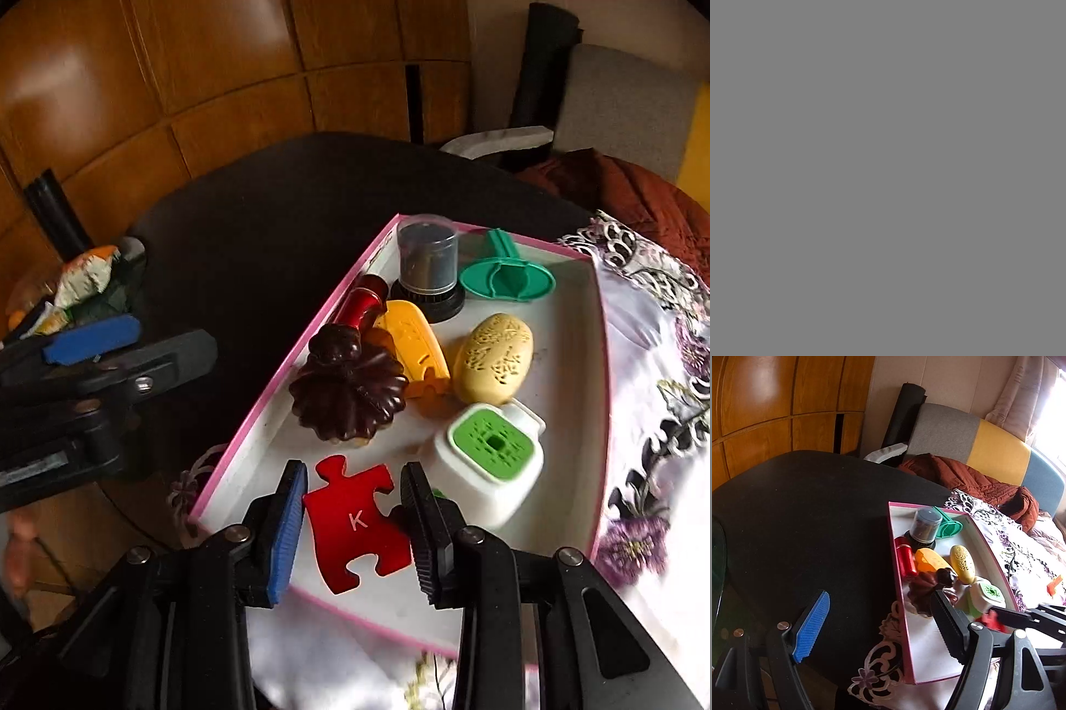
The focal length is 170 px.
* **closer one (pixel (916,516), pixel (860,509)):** pixel (916,516)
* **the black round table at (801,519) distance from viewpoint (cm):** 29
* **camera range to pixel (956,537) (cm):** 32
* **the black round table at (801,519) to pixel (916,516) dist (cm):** 21
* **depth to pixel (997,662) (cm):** 14
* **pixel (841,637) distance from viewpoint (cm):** 16
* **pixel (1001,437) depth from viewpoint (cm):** 72
